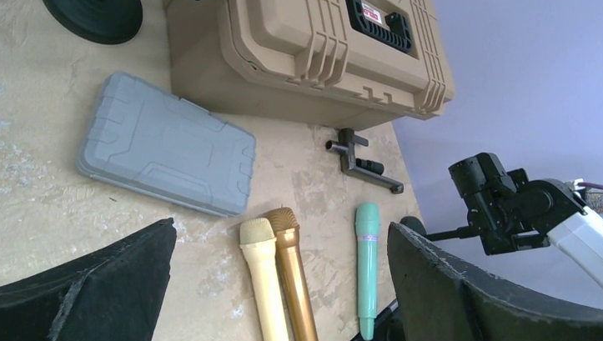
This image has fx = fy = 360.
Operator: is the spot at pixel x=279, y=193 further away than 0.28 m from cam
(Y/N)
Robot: Y.
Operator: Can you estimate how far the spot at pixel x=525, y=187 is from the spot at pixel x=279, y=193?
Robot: 0.346 m.
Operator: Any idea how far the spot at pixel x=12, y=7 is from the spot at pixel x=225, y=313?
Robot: 0.416 m.
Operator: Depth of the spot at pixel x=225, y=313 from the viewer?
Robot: 0.452 m.
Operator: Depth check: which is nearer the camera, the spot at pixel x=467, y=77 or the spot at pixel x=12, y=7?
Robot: The spot at pixel x=12, y=7.
